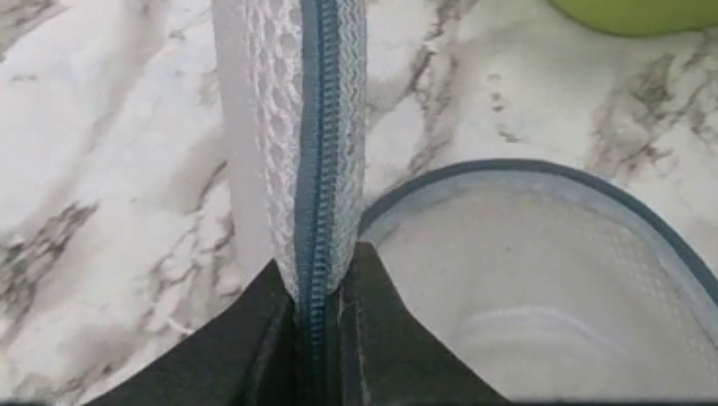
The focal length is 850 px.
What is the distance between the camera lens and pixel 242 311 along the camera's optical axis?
0.108 meters

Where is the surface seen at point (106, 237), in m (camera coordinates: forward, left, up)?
(0.381, 0.113, -0.015)

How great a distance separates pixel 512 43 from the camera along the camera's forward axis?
44.7 centimetres

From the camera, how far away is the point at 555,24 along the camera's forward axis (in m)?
0.455

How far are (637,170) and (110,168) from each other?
0.835ft

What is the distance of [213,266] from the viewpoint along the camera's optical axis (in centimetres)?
37.8

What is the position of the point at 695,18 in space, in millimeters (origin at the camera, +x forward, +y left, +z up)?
(436, -177, 97)

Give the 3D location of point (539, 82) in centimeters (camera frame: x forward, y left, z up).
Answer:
(43.6, -9.4, 6.3)

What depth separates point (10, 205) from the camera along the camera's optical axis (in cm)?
38.5

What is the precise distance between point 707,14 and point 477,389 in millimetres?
403

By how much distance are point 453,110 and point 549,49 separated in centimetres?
6.8

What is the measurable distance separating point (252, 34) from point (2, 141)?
0.307 metres

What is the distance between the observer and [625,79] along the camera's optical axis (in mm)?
441

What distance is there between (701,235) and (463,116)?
5.00 inches

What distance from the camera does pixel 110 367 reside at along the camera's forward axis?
13.96 inches

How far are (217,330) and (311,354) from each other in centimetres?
1.3

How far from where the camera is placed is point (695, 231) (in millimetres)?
402

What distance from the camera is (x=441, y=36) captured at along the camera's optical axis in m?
0.446
